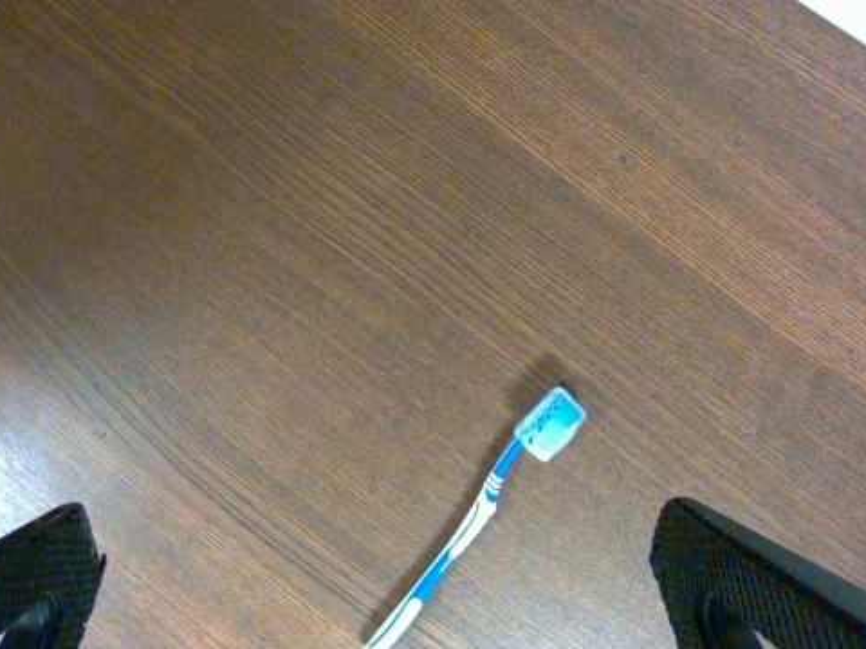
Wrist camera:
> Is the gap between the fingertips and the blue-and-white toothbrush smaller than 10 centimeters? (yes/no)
No
